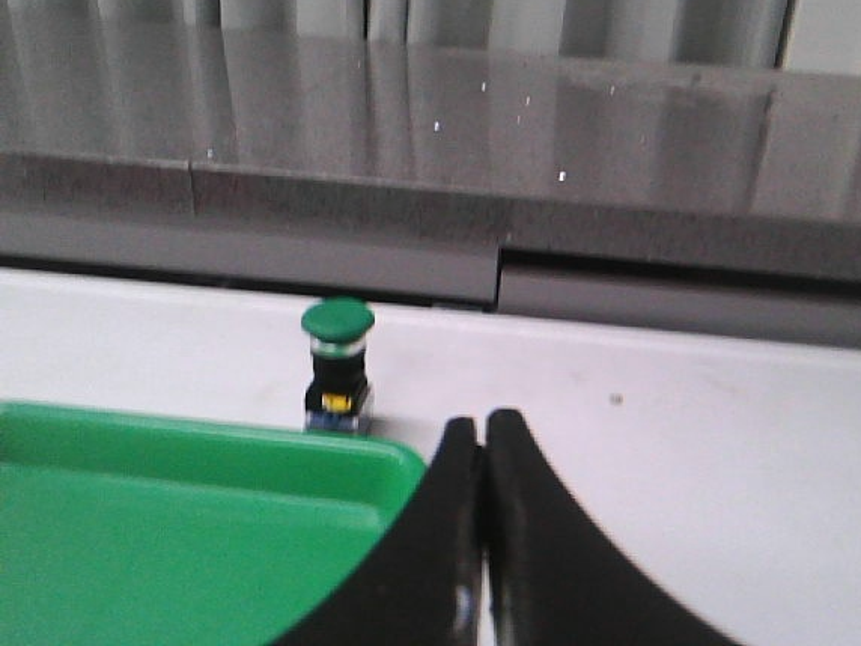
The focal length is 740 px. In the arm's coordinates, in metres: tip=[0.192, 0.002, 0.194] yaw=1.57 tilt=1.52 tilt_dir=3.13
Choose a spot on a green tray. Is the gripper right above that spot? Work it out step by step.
Green tray: pixel (152, 529)
Where the gripper would land: below the image
Error right in the image ≈ -0.145 m
Error up in the image ≈ 0.177 m
Image right, in the arm's axes = (cos(yaw), sin(yaw)) = (cos(1.57), sin(1.57)) = (0.001, 1.000)
Image up, in the arm's axes = (-sin(yaw), cos(yaw)) = (-1.000, 0.001)
Move = error right · image right + error up · image up = -0.145 · (0.001, 1.000) + 0.177 · (-1.000, 0.001) = (-0.177, -0.145) m
New position = tip + move = (0.192, 0.002) + (-0.177, -0.145) = (0.015, -0.143) m
Distance to move = √((-0.177)² + (-0.145)²) = 0.229 m
Lined up (within 0.02 m)? 0.229 ≥ 0.02, so no
